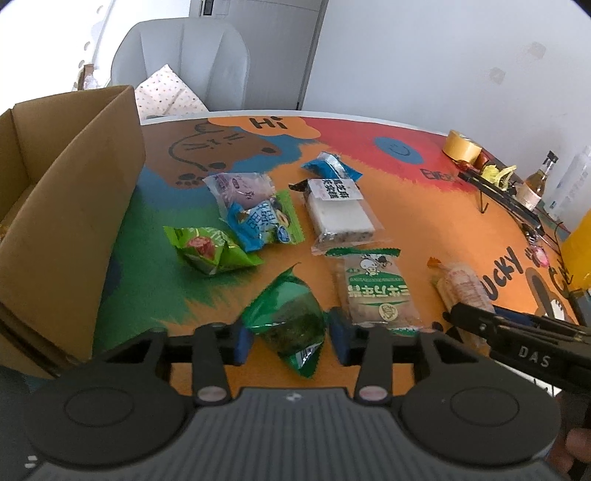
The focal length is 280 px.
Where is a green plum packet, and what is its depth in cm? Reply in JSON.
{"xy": [206, 248], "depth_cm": 17.2}
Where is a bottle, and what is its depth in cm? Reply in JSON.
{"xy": [526, 199], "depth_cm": 40.2}
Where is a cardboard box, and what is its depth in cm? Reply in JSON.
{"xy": [72, 154], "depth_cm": 10.2}
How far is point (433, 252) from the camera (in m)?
0.26
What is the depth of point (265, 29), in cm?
137.6
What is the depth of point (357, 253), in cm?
20.5
